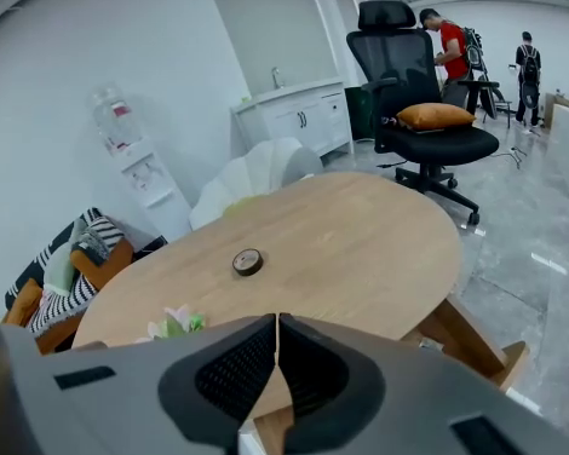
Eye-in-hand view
- Measure the straight-line distance from pixel column 214, row 224 to pixel column 200, row 64. Answer in cm.
= 152.1
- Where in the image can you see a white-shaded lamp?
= not found
- What's the distance from my viewpoint to pixel column 222, row 132 (cm)?
= 144.9
- Which one is closer to the lens, the roll or pixel column 177, row 252, in this image?
= roll
